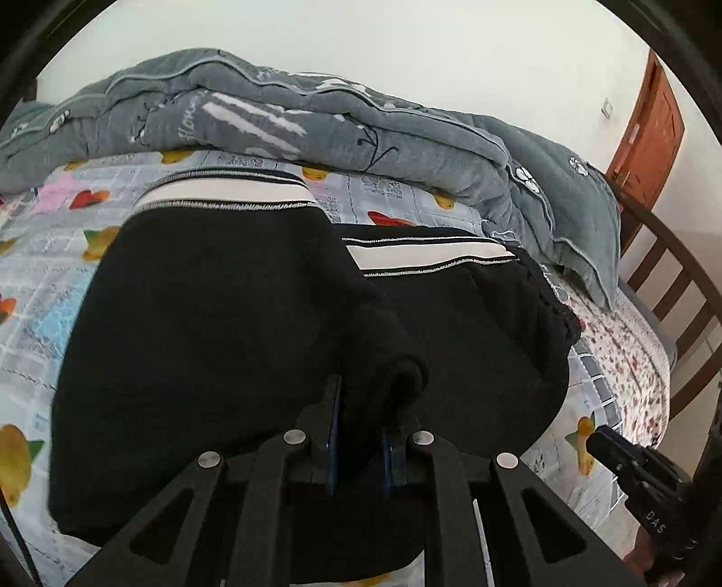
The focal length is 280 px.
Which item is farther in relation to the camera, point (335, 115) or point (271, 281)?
point (335, 115)

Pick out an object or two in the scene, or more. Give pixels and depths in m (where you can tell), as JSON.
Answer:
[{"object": "rumpled grey quilt", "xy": [293, 118], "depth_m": 0.341}, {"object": "wooden bed rail", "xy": [672, 293]}, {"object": "brown door", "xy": [650, 131]}]

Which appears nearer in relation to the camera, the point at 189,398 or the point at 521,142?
the point at 189,398

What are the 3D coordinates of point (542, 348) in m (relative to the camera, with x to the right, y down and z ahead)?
(0.179, 0.033, 0.223)

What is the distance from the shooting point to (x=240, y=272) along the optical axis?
0.161 m

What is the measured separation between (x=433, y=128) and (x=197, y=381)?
19.01 inches

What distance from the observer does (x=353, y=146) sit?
38.1cm

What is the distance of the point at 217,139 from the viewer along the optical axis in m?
0.335

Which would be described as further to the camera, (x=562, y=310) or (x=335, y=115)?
(x=335, y=115)

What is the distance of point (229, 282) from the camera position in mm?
155

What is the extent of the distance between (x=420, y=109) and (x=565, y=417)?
51.6 cm

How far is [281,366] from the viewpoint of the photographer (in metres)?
0.141

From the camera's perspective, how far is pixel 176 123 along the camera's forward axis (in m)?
0.299

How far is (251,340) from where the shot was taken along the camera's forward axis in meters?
0.144

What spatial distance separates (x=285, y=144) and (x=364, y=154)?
12.7 centimetres

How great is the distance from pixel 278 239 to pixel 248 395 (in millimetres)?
107

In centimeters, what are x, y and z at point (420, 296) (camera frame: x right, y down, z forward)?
(5.9, -1.6, 24.9)

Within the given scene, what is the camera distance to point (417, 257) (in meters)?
0.282
